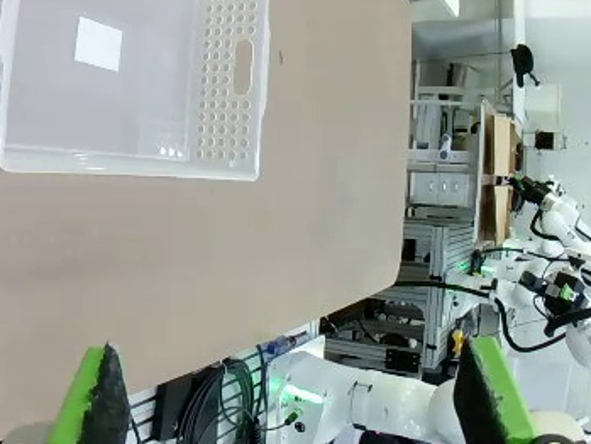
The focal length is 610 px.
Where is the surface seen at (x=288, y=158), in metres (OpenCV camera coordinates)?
(-0.008, -0.081, 0.778)

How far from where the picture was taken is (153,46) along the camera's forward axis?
0.53m

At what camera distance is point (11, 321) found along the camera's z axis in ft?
1.36

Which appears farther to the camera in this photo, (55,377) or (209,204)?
(209,204)

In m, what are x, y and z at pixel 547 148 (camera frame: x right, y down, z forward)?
(1.791, -0.505, 4.075)

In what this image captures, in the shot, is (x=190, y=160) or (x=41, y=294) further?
(x=190, y=160)

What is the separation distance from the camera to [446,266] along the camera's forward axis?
8.478ft

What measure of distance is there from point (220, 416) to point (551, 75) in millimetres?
4164

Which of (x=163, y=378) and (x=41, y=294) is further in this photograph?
(x=163, y=378)

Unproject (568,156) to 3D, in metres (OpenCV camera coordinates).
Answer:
(2.037, -0.467, 4.252)

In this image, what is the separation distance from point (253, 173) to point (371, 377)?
65.9cm

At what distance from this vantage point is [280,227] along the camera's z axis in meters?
0.78

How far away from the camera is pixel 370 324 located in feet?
8.98

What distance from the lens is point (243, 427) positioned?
1.01 metres

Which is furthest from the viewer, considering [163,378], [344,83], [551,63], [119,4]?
[551,63]

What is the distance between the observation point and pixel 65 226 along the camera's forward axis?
456 mm

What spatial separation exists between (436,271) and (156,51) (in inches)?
86.08

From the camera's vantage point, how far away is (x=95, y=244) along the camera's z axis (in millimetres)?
488

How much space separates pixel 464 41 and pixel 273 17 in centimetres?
399.3

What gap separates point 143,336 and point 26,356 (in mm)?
138

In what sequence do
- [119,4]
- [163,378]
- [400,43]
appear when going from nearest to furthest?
[119,4] → [163,378] → [400,43]

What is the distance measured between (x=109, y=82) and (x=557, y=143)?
422.6 cm

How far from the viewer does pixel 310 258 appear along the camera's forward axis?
0.86m
